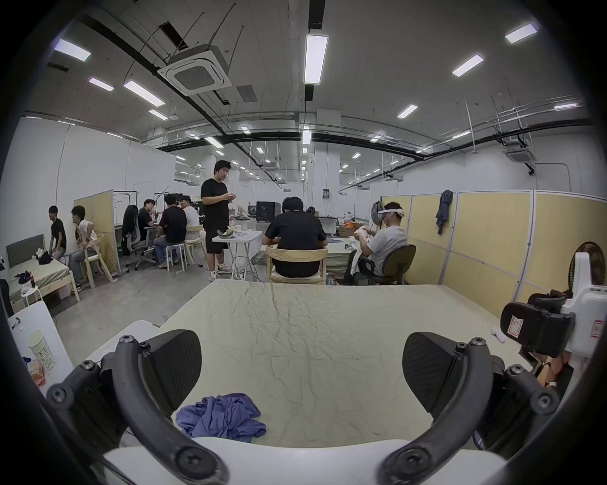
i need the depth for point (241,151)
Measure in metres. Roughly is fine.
7.2
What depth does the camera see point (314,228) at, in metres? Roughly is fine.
1.6
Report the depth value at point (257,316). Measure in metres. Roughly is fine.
0.9
